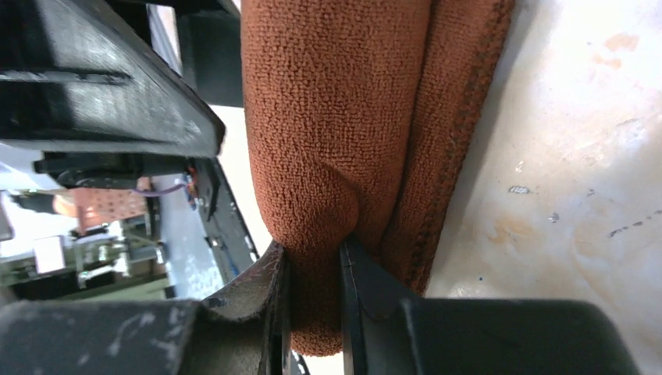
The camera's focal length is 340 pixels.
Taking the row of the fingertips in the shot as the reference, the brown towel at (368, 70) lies above it.
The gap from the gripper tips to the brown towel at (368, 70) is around 8 centimeters.
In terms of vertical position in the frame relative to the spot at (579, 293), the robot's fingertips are further up.
